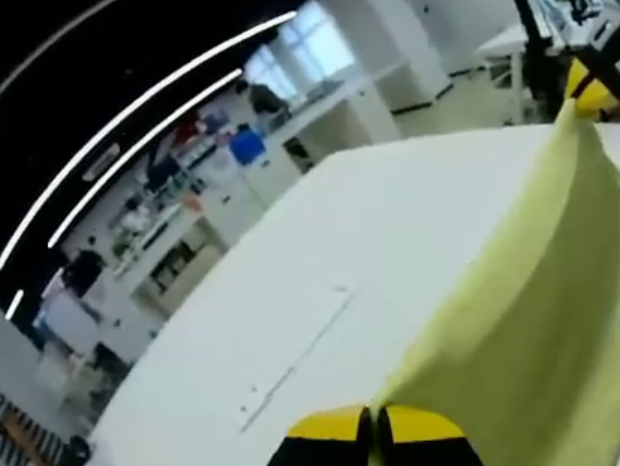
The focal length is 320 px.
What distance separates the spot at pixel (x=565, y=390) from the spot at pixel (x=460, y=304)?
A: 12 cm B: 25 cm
A
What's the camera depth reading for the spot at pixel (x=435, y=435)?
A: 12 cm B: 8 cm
B
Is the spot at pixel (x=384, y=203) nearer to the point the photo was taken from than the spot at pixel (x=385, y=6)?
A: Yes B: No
A
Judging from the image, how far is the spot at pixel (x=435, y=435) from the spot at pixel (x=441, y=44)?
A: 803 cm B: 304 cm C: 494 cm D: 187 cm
C
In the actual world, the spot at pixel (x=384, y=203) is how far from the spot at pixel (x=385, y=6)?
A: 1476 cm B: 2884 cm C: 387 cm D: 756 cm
C
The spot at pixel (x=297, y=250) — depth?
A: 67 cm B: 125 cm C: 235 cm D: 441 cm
A
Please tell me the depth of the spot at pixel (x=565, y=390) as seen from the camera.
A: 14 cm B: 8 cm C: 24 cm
A
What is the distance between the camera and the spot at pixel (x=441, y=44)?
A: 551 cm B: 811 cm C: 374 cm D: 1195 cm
C
